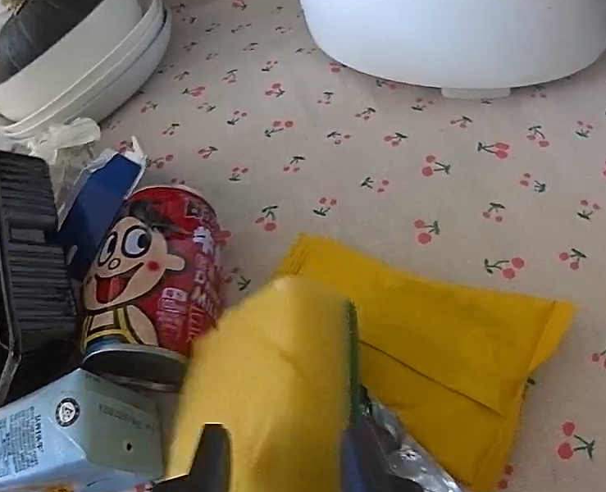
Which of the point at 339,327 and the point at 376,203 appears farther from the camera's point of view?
the point at 376,203

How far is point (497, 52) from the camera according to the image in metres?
0.243

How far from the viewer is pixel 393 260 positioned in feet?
0.730

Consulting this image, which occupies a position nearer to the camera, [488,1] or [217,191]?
[488,1]

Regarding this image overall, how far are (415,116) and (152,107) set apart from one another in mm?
194

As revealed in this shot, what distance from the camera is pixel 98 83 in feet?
1.069

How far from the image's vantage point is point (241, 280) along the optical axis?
23.8cm

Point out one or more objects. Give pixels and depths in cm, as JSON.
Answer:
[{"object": "light blue carton", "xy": [37, 447], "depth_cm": 15.4}, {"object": "black tray", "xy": [12, 274], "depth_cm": 17.2}, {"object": "yellow cloth", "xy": [448, 349], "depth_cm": 17.4}, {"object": "red can", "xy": [152, 274], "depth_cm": 19.1}, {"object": "yellow sponge", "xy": [268, 380], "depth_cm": 13.8}]

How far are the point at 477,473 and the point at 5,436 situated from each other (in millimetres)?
177

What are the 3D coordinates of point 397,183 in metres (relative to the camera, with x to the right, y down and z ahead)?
(0.047, -0.032, 0.251)

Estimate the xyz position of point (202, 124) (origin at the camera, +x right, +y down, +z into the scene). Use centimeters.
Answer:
(-6.5, -8.1, 32.1)

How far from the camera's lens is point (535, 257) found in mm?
206

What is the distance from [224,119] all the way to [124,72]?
9.2 cm

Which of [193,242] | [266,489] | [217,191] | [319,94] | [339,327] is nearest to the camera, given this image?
[266,489]

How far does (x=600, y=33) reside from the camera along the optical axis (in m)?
0.247

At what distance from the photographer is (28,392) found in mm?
178

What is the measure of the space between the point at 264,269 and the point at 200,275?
0.043 m

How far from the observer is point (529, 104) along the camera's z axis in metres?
0.265
